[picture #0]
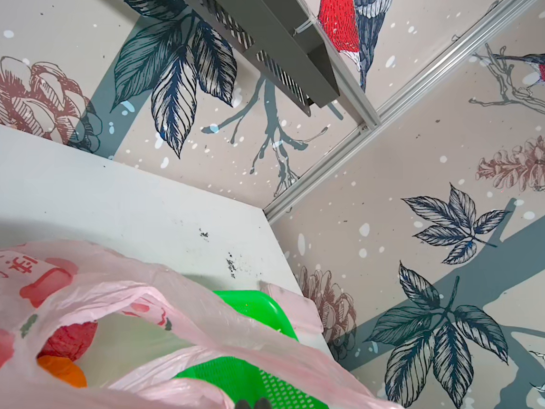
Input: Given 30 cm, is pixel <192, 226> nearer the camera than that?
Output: Nope.
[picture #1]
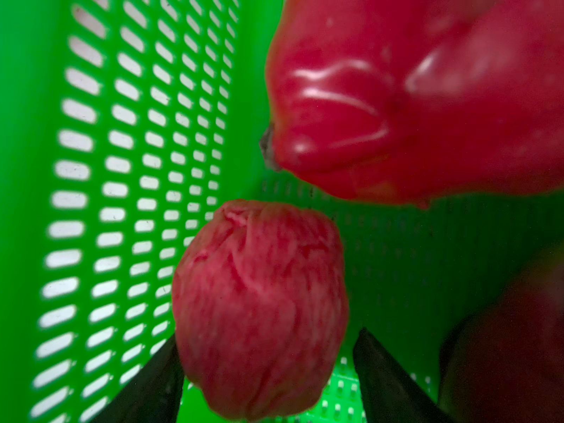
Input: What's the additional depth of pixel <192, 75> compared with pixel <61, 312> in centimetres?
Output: 3.4
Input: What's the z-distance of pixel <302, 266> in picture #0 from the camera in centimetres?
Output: 101.2
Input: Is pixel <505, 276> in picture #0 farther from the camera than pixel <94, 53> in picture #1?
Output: Yep.
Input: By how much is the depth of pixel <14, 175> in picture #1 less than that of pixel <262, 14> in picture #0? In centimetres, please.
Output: 33.3
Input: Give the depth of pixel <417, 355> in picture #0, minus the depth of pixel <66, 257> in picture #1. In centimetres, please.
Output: 73.0
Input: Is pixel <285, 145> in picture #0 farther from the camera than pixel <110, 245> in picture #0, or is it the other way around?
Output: pixel <285, 145> in picture #0
